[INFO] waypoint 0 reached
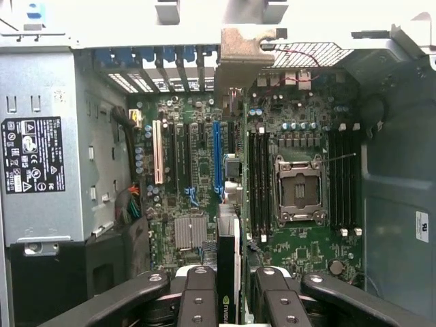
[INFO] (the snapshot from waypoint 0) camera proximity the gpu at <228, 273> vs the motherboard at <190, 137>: the gpu
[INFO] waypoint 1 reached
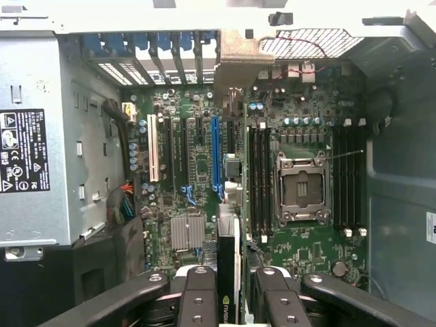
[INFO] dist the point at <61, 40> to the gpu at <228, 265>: 21 centimeters
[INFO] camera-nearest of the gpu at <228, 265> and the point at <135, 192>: the gpu at <228, 265>
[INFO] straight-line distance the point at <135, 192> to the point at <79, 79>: 15 centimeters
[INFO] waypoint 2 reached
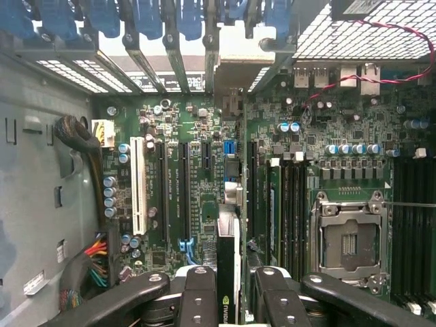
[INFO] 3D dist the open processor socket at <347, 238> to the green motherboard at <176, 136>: 19 centimeters
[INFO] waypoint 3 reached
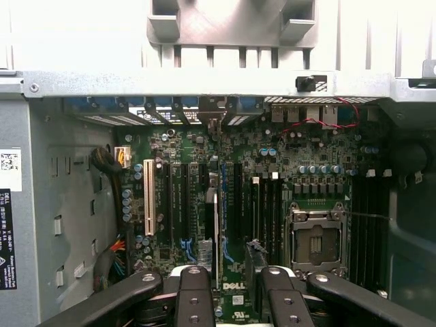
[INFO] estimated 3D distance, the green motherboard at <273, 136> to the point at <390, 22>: 21 centimeters
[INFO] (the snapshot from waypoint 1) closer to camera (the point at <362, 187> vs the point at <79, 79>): the point at <79, 79>
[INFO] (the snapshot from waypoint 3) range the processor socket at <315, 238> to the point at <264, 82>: 23 centimeters
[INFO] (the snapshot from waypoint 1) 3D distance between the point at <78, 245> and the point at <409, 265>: 34 centimeters
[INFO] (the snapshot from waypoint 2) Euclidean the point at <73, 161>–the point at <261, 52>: 16 centimeters
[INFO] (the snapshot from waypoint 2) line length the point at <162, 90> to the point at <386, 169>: 22 centimeters
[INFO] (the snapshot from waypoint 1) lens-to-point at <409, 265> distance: 29 centimeters
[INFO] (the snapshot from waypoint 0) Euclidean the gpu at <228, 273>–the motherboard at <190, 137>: 27 centimeters
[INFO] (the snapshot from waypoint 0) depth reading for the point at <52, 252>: 23 centimeters
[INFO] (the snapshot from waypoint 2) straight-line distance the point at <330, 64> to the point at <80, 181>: 23 centimeters
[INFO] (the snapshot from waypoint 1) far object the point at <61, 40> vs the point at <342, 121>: the point at <342, 121>
